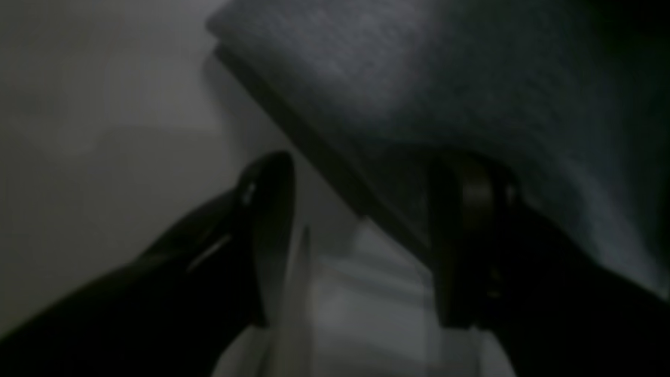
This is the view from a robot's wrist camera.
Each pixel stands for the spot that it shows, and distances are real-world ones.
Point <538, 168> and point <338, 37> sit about 8 cm from each other.
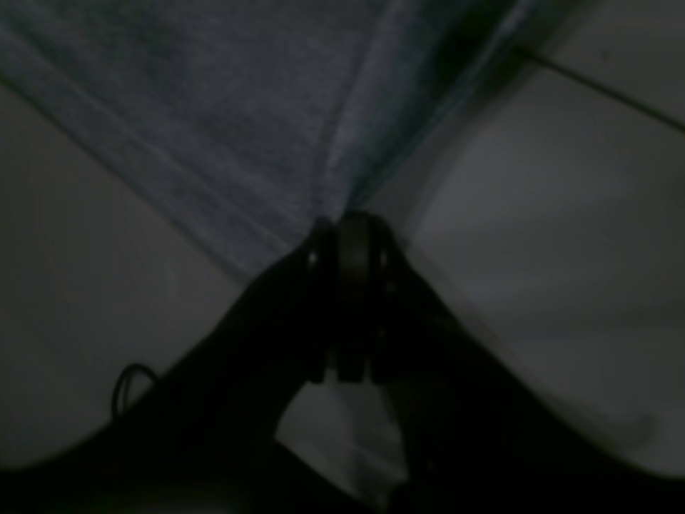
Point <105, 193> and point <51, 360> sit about 14 cm from each other.
